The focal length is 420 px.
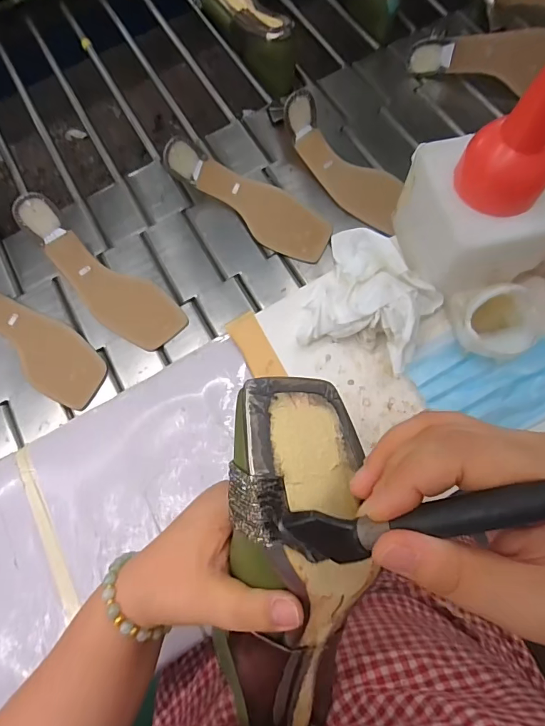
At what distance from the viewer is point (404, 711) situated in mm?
246

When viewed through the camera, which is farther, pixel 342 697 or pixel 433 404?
pixel 433 404

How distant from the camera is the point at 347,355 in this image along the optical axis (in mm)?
438

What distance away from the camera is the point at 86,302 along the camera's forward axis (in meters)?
0.53

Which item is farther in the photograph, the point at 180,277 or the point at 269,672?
the point at 180,277

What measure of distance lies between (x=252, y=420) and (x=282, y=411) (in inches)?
0.73

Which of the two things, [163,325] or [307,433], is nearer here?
[307,433]

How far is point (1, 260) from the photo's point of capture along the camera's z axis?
1.842ft

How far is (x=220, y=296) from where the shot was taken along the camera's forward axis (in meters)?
0.53

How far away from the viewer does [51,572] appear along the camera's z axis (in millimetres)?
400

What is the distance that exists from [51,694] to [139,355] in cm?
33.7

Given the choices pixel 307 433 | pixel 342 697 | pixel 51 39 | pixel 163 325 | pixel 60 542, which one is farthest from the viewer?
pixel 51 39

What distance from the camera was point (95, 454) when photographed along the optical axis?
0.44 meters

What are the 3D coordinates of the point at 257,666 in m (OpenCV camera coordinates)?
(-0.009, 0.178, 0.247)

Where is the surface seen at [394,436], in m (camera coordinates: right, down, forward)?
(0.058, 0.035, 0.201)

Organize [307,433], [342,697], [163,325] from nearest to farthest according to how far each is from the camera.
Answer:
1. [307,433]
2. [342,697]
3. [163,325]

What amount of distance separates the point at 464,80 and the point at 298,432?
65.2 centimetres

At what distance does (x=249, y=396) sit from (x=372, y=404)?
233mm

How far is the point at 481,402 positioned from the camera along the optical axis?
0.41 m

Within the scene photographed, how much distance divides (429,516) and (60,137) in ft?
3.21

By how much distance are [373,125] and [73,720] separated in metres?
0.71

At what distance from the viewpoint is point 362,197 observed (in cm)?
54.7

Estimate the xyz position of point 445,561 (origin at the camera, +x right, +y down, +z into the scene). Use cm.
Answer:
(6.5, 7.4, 15.7)
